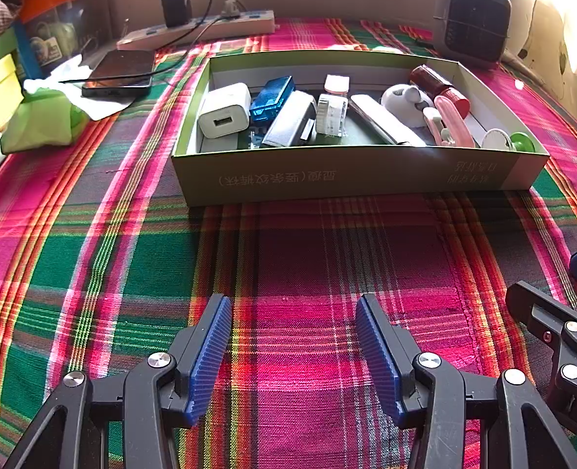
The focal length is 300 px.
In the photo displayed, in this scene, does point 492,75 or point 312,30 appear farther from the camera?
point 312,30

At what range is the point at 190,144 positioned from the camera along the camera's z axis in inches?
6.51

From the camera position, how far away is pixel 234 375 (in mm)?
109

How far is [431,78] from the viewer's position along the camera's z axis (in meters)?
0.21

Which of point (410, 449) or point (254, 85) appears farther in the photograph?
point (254, 85)

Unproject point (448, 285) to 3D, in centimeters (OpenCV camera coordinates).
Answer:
(7.7, 2.5, 13.1)

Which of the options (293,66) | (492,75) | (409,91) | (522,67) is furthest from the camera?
(522,67)

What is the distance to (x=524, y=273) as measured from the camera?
0.13m

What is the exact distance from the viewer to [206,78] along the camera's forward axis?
0.700ft

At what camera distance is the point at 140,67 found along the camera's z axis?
28.0cm

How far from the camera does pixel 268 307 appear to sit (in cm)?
12.7

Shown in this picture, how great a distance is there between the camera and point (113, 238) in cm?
15.0

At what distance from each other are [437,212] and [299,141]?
3.49 inches

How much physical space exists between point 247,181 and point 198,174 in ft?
0.08

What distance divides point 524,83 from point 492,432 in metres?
0.52

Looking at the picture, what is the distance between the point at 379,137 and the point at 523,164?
10.5 cm

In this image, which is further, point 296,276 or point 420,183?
point 420,183

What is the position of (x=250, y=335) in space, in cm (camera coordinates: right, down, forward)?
(-1.6, 4.2, 11.9)

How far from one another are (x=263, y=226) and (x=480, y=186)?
14.0 centimetres

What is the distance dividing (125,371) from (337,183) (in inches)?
5.39

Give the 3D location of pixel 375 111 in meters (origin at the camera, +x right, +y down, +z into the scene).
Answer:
(0.064, -0.090, 0.201)

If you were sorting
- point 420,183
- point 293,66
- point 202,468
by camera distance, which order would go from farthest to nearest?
point 293,66 → point 420,183 → point 202,468

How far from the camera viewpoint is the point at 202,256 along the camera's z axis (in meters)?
0.14
